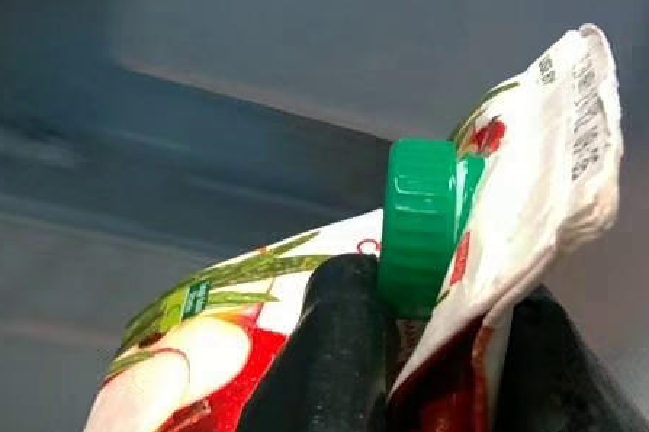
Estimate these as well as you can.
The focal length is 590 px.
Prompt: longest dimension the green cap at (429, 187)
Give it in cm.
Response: Probably 2.6 cm.

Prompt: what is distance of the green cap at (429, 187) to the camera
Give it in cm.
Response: I'd estimate 8.0 cm.

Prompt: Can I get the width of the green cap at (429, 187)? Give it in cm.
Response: Around 1.0 cm across.

